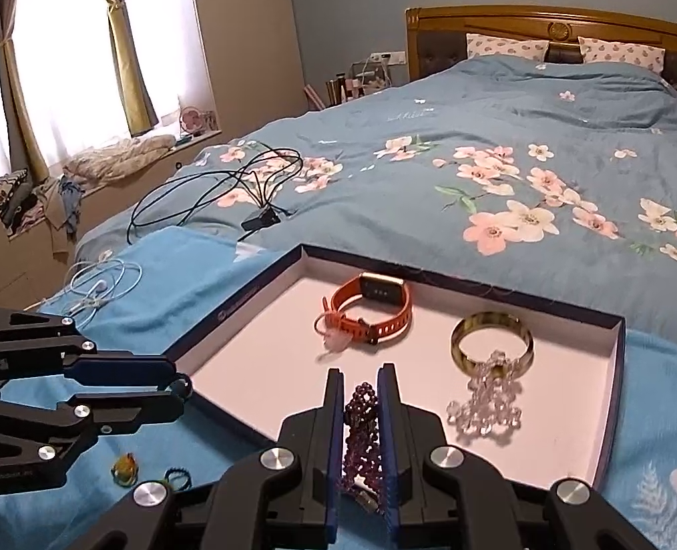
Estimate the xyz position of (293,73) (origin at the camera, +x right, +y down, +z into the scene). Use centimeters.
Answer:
(-34.4, -148.5, 275.5)

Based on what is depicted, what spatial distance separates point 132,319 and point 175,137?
7.655ft

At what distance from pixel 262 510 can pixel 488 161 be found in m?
0.77

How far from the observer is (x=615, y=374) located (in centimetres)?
21.9

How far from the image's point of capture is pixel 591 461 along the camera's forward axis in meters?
0.19

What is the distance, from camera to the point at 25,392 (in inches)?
12.26

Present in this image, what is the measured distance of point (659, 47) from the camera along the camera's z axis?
1.26 meters

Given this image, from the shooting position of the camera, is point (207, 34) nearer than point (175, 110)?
Yes

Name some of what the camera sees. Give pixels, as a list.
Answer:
- purple beaded bracelet (364, 435)

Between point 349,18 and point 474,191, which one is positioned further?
point 349,18

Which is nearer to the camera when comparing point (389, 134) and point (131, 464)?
point (131, 464)

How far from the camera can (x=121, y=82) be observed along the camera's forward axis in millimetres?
2110

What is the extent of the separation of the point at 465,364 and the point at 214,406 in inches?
6.75

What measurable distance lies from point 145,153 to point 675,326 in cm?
240.5

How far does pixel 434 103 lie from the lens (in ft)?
4.48

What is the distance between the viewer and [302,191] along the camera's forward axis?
35.34 inches

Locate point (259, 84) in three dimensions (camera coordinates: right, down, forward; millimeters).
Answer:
(-550, -1300, 2558)

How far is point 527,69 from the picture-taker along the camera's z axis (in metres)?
1.56
